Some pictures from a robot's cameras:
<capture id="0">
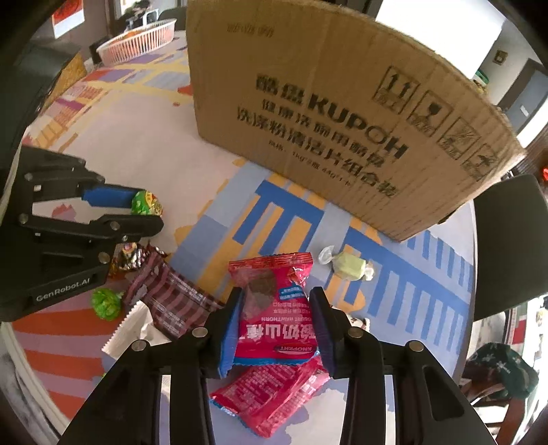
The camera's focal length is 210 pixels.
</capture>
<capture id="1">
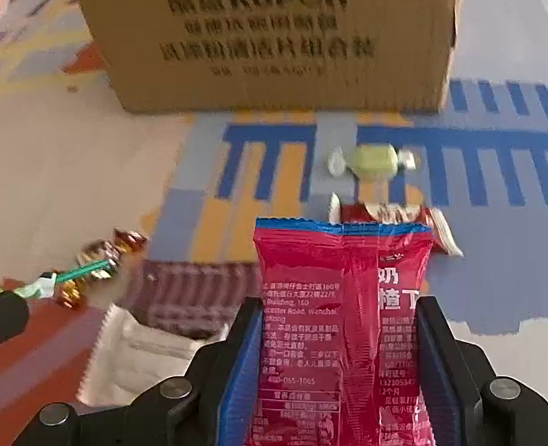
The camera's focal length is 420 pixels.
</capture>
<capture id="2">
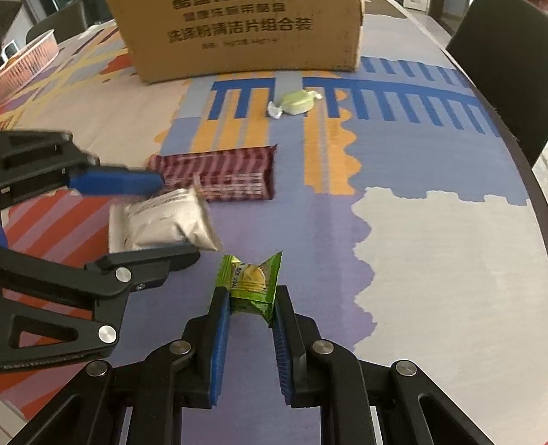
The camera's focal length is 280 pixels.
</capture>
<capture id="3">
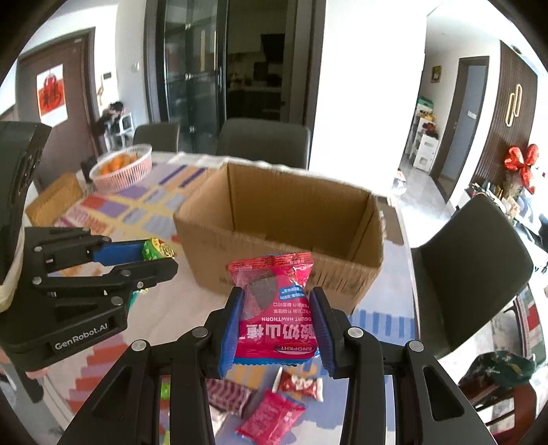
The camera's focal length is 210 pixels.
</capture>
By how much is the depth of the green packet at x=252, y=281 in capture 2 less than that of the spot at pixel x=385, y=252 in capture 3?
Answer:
289 millimetres
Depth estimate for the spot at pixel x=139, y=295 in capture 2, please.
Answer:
144 millimetres
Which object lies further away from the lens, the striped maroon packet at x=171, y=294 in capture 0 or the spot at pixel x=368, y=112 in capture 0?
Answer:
the striped maroon packet at x=171, y=294 in capture 0
